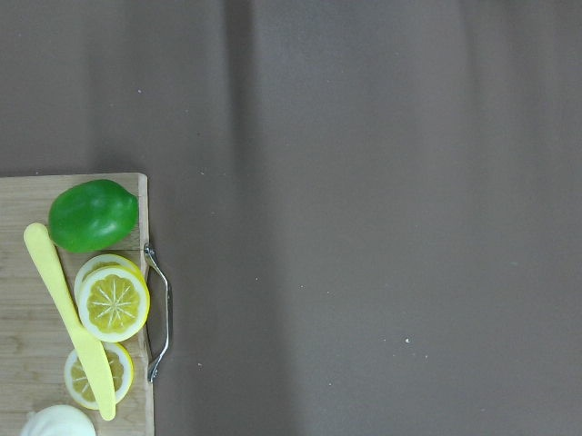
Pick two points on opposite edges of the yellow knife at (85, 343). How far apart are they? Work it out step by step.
Real span ~ 16.9 cm
Endpoints: (32, 223), (115, 410)
Span in pixels = sqrt((115 - 32)**2 + (410 - 223)**2) = 205 px
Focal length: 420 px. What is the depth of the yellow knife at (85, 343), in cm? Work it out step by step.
Depth = focal length * real span / span in pixels = 420 * 16.9 / 205 = 34.6 cm
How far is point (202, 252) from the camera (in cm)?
36.2
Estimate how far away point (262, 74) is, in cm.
36.0
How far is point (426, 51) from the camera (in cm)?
35.0
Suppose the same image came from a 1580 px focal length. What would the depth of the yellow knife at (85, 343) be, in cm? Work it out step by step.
Depth = focal length * real span / span in pixels = 1580 * 16.9 / 205 = 130.3 cm
